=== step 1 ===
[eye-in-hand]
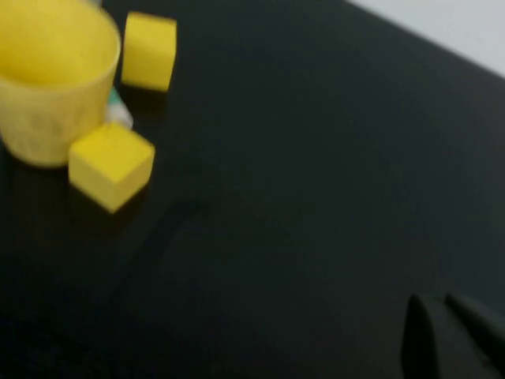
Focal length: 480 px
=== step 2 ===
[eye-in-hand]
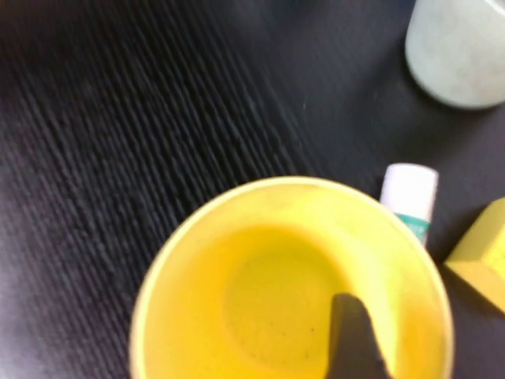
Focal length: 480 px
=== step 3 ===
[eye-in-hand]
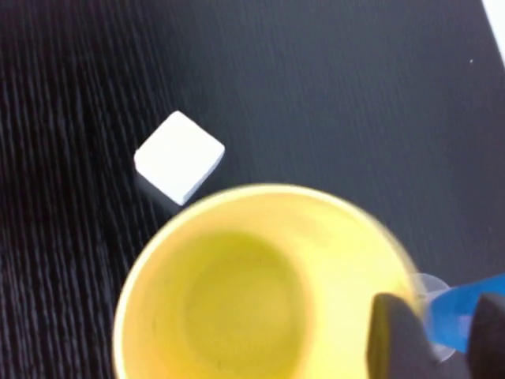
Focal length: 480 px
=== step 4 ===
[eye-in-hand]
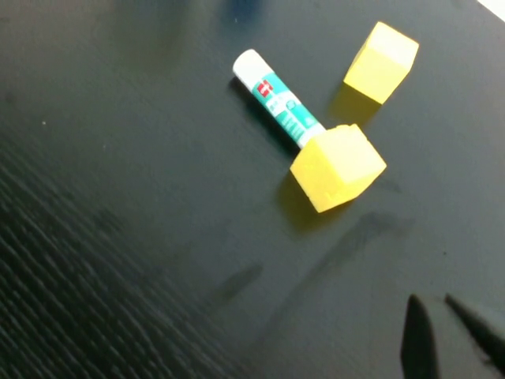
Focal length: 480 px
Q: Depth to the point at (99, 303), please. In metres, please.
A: 0.207 m
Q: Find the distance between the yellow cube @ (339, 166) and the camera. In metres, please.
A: 0.253 m
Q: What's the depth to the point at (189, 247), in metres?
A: 0.236 m
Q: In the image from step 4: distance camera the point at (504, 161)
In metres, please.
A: 0.369 m
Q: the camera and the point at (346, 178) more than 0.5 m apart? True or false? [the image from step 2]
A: false
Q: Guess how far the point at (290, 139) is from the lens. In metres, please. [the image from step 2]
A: 0.218 m
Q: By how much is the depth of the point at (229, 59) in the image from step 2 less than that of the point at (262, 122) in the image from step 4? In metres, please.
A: 0.070 m
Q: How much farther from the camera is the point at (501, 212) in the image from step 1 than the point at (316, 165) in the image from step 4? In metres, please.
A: 0.155 m
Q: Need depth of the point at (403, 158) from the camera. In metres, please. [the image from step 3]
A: 0.338 m
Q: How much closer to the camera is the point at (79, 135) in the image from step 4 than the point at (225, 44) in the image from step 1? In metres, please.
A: 0.181 m
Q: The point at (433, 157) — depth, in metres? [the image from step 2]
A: 0.217 m
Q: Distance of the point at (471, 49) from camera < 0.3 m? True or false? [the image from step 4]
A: false
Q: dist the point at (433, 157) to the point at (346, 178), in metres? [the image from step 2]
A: 0.041 m
